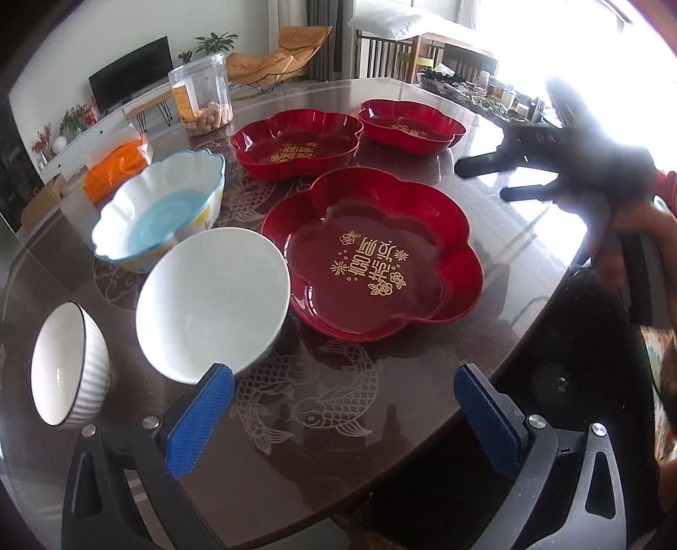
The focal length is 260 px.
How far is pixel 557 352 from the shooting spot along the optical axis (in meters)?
0.181

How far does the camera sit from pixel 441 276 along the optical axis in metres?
0.219

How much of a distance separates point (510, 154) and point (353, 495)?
284mm

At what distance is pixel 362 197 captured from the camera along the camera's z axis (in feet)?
0.847

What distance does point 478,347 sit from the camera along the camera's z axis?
0.192 meters

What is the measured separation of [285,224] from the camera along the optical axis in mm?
221

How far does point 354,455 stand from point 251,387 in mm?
88

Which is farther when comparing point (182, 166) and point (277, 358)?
point (182, 166)

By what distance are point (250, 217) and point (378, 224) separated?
0.442 feet

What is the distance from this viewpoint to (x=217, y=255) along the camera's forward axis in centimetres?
18.0

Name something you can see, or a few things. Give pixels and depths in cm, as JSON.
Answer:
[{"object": "table", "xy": [381, 423], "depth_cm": 16.3}, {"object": "plain white bowl", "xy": [212, 301], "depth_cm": 18.2}, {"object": "jar", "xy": [203, 97], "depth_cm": 32.8}]

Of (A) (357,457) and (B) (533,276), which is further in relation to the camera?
(B) (533,276)

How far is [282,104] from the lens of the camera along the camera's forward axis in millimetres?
447

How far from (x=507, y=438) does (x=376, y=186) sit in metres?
0.243

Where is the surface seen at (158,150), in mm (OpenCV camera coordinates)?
(-370, -282, 369)

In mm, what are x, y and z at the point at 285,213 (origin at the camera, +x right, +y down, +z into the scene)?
(-50, -68, 218)

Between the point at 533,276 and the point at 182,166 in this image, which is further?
the point at 182,166

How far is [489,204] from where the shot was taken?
0.288 m
